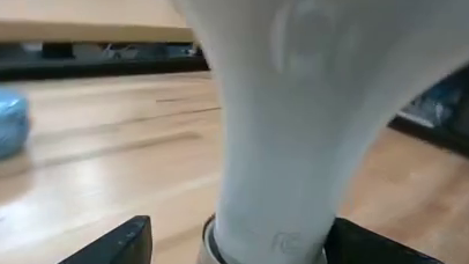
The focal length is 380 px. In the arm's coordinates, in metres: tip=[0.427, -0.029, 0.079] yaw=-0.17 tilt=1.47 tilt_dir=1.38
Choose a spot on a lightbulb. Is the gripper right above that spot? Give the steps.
Lightbulb: at (309, 96)
Where the gripper would land: below the picture
Gap right in the picture: about 0.002 m
Gap up in the picture: about -0.025 m (measured in the arm's xy plane; from this camera angle, the point appears above the landing spot)
Picture right, in the arm's axes = (cos(yaw), sin(yaw)) = (cos(-0.17), sin(-0.17)) = (0.986, -0.169)
Picture up, in the arm's axes = (-sin(yaw), cos(yaw)) = (0.169, 0.986)
Move = gap right * picture right + gap up * picture up = 0.002 * (0.986, -0.169) + (-0.025) * (0.169, 0.986) = (-0.002, -0.025) m
New position = tip + move = (0.427, -0.029) + (-0.002, -0.025) = (0.425, -0.054) m
Distance to move = sqrt((-0.002)^2 + (-0.025)^2) = 0.025 m
Lined up (within 0.02 m)? 0.025 >= 0.02, so no
